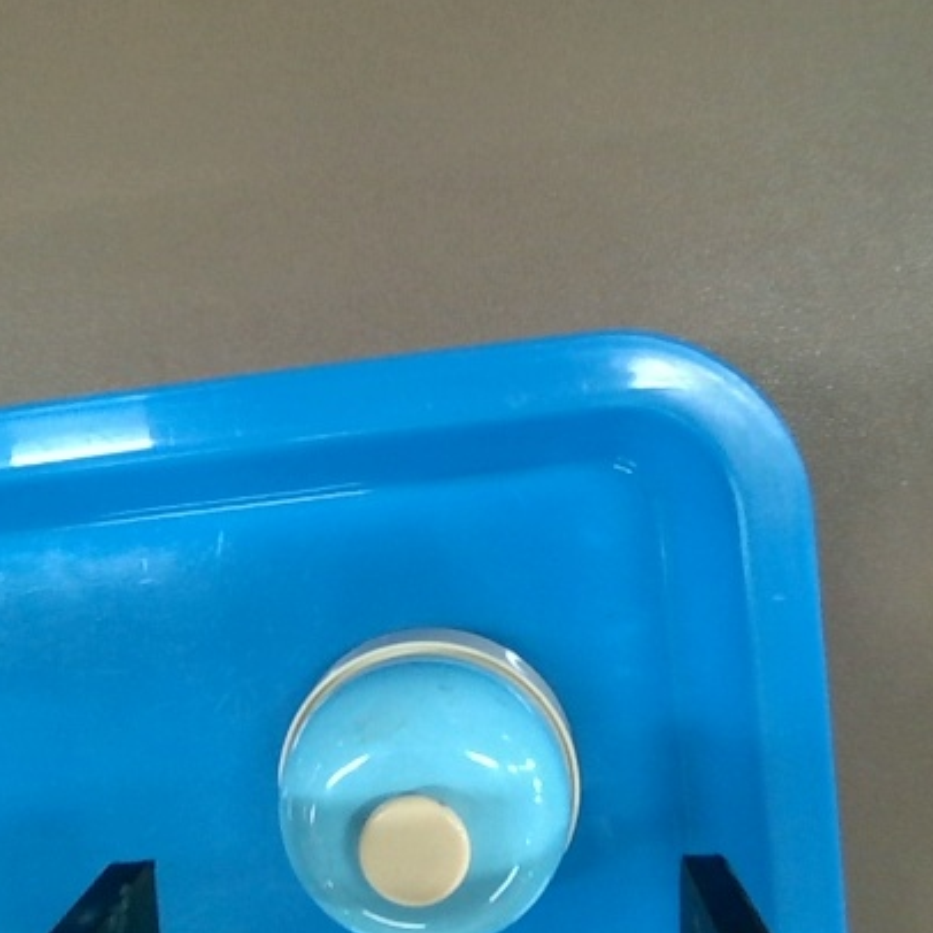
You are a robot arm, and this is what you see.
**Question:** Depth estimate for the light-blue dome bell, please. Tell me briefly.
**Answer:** Depth: 16.2 cm.

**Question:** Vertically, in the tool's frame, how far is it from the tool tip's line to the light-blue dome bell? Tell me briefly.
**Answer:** 1.8 cm up relative to the gripper axis.

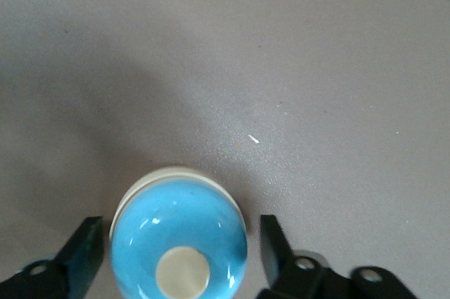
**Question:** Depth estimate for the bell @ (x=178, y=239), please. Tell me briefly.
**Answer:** Depth: 12.4 cm.

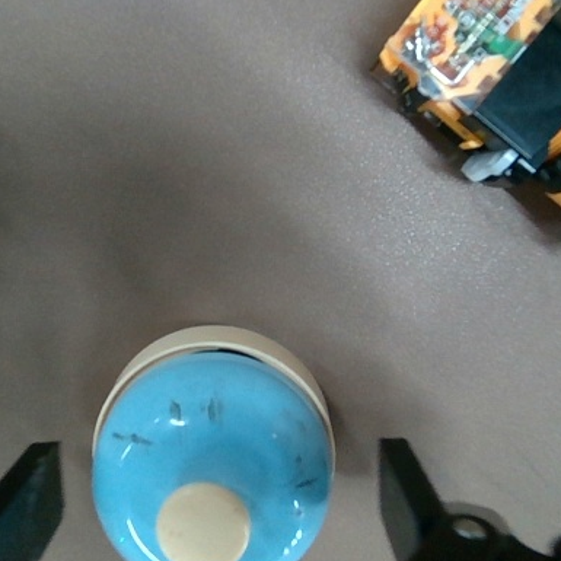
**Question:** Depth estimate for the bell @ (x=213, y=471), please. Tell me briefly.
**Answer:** Depth: 12.1 cm.

